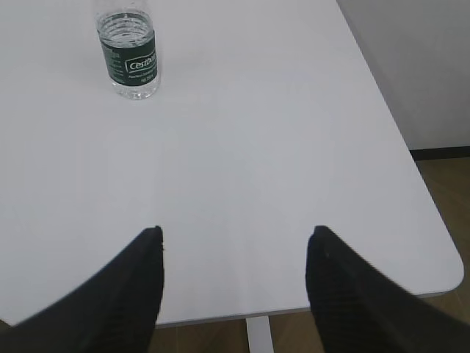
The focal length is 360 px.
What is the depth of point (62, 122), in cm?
41.3
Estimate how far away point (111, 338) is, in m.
0.076
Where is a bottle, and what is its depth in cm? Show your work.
Pixel: (125, 26)
Endpoints: (103, 52), (155, 41)
Span in the image = √((155 - 103)² + (52 - 41)²) = 53 px
Actual span ≈ 5.6 cm
Depth = focal length · actual span / span in the image = 360 · 5.6 / 53 = 38.0 cm
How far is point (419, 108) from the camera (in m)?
1.042
